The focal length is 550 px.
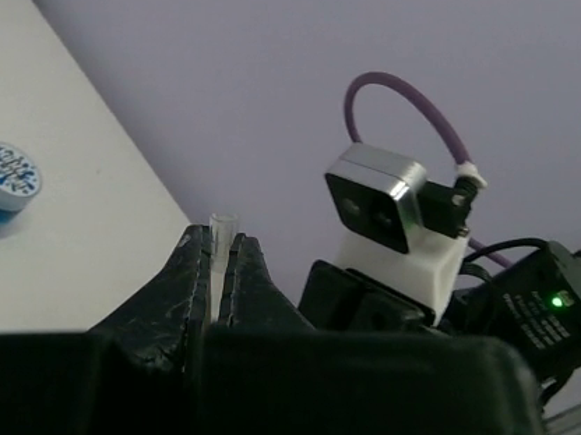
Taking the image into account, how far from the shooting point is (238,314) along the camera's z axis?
89 mm

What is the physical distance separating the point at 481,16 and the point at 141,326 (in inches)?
27.92

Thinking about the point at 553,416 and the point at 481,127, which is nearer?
the point at 481,127

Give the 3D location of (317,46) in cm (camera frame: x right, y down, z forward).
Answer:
(3.7, -23.6, 75.0)

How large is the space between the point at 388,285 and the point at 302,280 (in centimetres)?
56.8

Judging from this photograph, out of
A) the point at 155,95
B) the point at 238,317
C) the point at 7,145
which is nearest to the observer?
the point at 238,317

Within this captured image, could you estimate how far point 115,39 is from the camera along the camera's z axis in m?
0.828

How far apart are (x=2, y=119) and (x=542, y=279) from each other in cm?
57.2

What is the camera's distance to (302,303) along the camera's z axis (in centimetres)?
25.5

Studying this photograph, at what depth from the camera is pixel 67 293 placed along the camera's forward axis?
20.77 inches

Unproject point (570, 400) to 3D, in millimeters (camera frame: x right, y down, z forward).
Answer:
(363, 238, 755)

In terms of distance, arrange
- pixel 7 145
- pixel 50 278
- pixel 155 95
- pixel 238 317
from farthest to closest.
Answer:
1. pixel 155 95
2. pixel 50 278
3. pixel 7 145
4. pixel 238 317

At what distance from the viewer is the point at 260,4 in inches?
29.86

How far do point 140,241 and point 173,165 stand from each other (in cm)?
19.9

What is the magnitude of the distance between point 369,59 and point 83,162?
0.400 m

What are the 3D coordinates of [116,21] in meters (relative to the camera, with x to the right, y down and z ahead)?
(-0.272, -0.307, 0.822)

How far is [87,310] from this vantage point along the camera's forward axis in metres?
0.536

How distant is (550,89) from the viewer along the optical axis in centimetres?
67.9

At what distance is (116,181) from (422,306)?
1.807 feet

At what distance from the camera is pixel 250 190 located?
814 millimetres

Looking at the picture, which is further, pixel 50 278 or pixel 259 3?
pixel 259 3

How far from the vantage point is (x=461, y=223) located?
0.238 m

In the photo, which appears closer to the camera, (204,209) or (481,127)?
(481,127)
